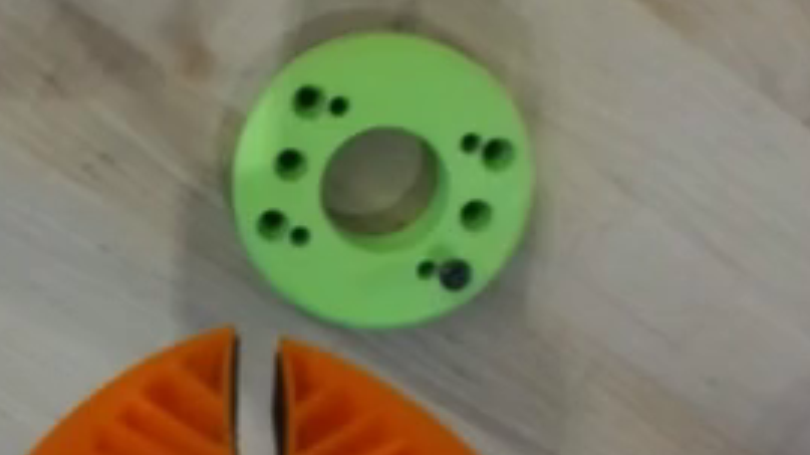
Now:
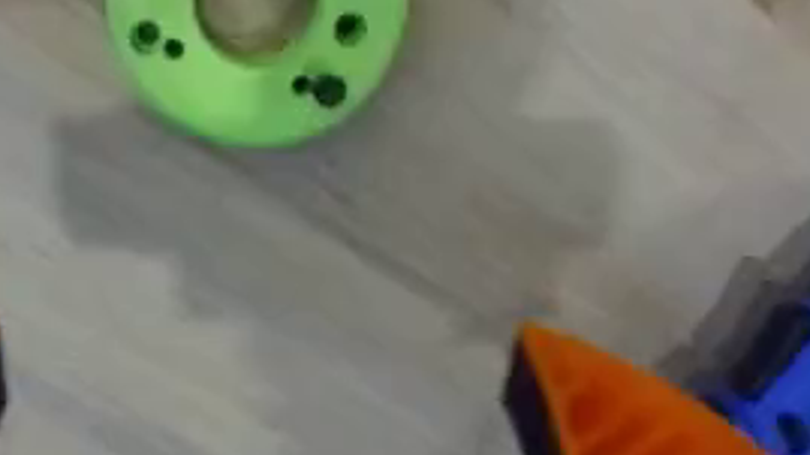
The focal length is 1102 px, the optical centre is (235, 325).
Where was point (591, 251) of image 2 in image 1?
[715, 422]
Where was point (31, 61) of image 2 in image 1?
[153, 244]
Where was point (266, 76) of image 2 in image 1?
[391, 261]
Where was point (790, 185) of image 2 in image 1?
out of view
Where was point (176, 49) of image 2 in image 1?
[302, 236]
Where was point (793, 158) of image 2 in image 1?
out of view
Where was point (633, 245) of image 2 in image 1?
[758, 416]
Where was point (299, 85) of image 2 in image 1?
[425, 269]
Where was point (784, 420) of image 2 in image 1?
out of view
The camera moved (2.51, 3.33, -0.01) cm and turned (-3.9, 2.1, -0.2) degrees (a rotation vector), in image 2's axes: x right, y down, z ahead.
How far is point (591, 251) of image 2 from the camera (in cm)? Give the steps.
Same point in image 1: (715, 422)
Lens distortion: small
With the camera's turn undone = (715, 422) rotated by (3.9, -2.1, 0.2) degrees = (666, 347)
Parallax in y = 347 - 251 = 96 px
Pixels from centre = 347 - 325 = 22 px
Depth = (focal length * move down - pixels from centre * move ahead) / parallax = (1102 * 3.33 - 22 * (-0.01)) / 96 = (3669.66 - (-0.22)) / 96 = 3669.88 / 96 = 38.2 cm
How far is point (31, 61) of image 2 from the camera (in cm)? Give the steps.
Same point in image 1: (153, 244)
Lens distortion: small
With the camera's turn undone = (153, 244) rotated by (3.9, -2.1, 0.2) degrees = (112, 167)
Parallax in y = 167 - 61 = 106 px
Pixels from centre = 167 - 325 = -158 px
Depth = (focal length * move down - pixels from centre * move ahead) / parallax = (1102 * 3.33 - (-158) * (-0.01)) / 106 = (3669.66 - 1.58) / 106 = 3668.08 / 106 = 34.6 cm
